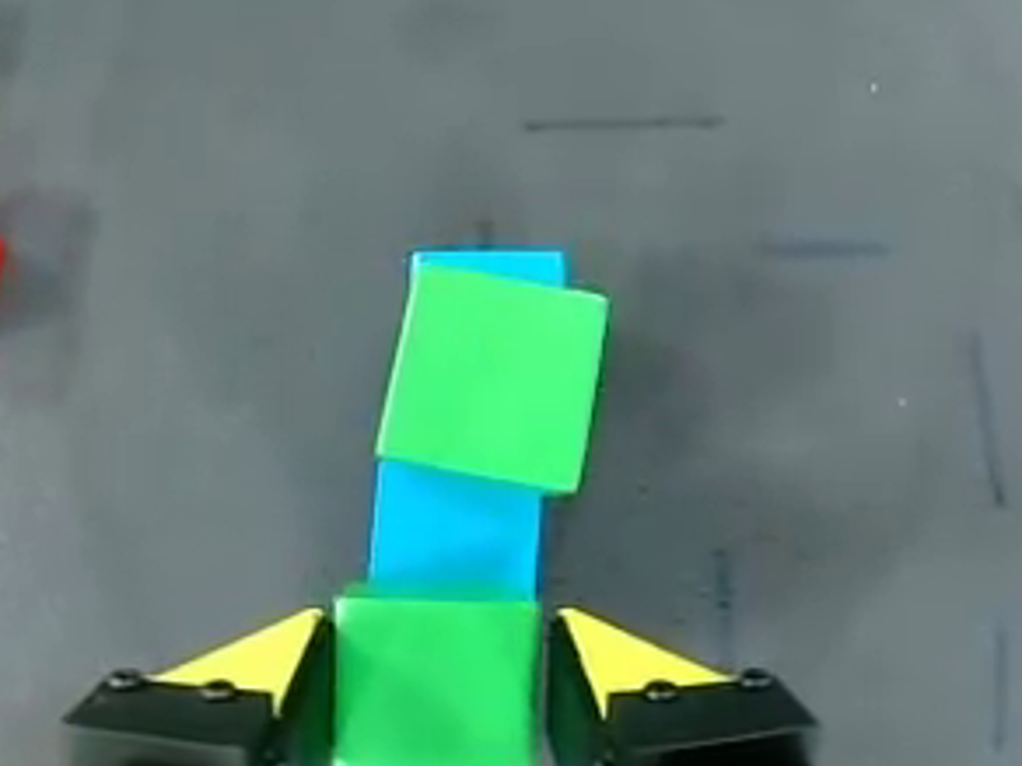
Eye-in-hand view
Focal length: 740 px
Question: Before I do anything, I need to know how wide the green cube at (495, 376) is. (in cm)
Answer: 2.9cm

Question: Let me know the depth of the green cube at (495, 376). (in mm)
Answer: 107mm

